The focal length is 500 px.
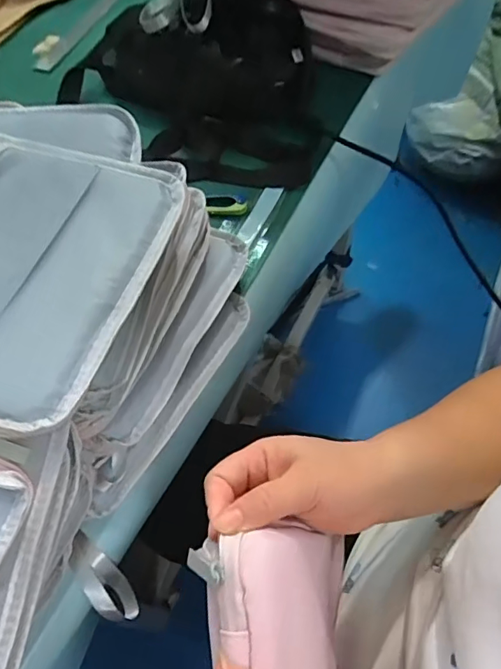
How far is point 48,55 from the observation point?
71.1cm

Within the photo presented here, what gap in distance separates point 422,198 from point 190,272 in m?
1.195

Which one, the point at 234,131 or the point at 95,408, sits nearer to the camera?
the point at 95,408

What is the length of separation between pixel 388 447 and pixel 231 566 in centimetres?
13.3

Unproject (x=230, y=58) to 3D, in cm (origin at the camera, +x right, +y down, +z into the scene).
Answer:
(-2.4, -29.9, 59.1)

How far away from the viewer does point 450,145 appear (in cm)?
142.9

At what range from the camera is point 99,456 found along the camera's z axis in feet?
1.210

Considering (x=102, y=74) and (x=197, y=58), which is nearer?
(x=197, y=58)

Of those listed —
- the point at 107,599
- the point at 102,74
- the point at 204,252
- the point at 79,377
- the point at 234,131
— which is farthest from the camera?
the point at 102,74

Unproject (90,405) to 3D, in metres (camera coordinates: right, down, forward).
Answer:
(-0.113, 0.052, 0.346)

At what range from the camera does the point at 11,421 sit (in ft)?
0.928

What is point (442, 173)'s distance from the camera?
1486 millimetres

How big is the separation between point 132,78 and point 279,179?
0.713 ft

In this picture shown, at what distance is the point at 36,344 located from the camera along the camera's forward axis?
0.315 meters

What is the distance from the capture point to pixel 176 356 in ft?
1.358

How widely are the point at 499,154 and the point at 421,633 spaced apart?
1356 millimetres

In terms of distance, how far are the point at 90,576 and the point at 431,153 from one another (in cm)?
143.9

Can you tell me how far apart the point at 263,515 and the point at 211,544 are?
0.116ft

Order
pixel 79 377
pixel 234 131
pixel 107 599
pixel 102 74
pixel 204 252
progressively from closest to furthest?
pixel 79 377
pixel 107 599
pixel 204 252
pixel 234 131
pixel 102 74

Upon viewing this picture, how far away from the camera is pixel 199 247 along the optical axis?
435 millimetres

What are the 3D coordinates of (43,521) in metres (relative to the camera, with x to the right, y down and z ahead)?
(-0.123, 0.112, 0.283)

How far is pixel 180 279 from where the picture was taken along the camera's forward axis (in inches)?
16.26
